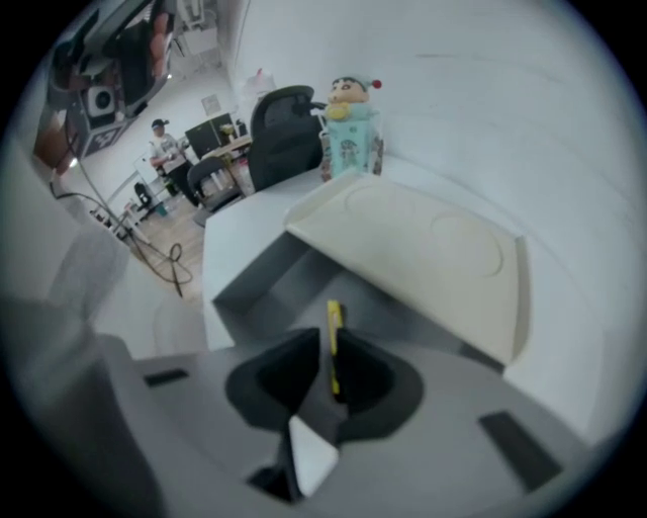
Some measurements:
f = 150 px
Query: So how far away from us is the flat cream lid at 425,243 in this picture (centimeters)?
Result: I'd say 12.3 centimeters.
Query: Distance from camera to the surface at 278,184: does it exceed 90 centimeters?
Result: no
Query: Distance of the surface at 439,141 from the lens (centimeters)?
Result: That's 29.0 centimeters.
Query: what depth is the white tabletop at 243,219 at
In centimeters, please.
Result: Estimated at 31.6 centimeters.
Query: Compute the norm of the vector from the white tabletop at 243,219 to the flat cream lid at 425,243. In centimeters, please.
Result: They're about 34.4 centimeters apart.
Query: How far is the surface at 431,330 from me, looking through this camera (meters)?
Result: Around 0.131 meters.
